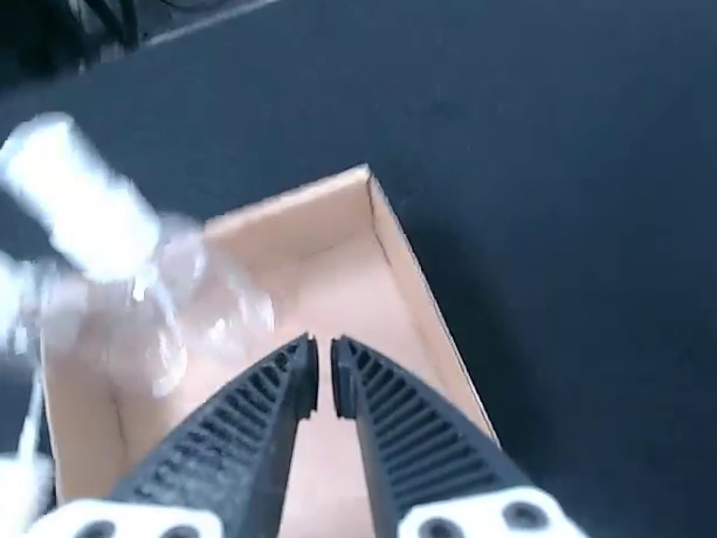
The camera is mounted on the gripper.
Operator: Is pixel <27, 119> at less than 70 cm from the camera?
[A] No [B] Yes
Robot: [B] Yes
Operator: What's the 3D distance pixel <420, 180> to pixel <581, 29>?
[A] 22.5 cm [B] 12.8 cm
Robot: [B] 12.8 cm
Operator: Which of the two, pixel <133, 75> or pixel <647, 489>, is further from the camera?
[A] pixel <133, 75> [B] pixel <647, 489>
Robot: [A] pixel <133, 75>
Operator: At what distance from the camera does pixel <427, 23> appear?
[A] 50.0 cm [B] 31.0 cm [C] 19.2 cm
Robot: [B] 31.0 cm
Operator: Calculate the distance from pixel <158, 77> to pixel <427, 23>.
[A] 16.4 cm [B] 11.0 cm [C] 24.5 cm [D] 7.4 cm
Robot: [A] 16.4 cm
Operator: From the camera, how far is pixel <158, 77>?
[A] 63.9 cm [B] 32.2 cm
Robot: [B] 32.2 cm
